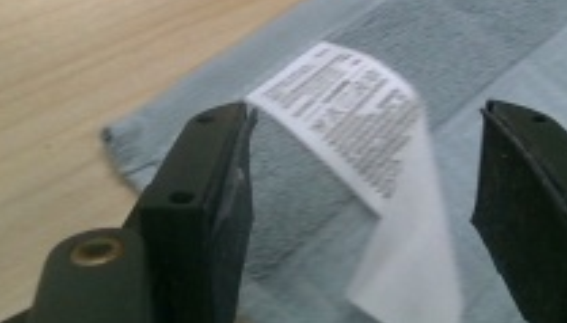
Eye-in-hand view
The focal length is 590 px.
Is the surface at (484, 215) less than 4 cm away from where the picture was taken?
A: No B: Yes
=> A: No
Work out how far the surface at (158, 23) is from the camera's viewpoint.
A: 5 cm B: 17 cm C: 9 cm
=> B: 17 cm
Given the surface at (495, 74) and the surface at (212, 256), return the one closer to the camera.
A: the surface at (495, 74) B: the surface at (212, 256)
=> B: the surface at (212, 256)
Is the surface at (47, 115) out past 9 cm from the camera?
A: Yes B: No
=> A: Yes
